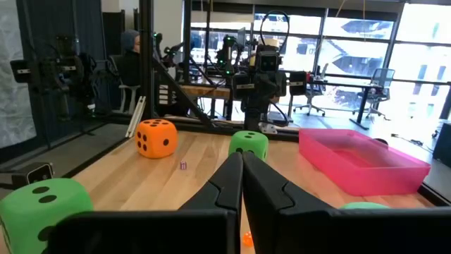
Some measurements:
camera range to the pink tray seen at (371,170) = 44.4 cm.
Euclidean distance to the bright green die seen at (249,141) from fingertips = 40.7 cm.
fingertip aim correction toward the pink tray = 27.8 cm right, 18.3 cm down.
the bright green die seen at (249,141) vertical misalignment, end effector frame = 15.8 cm down.
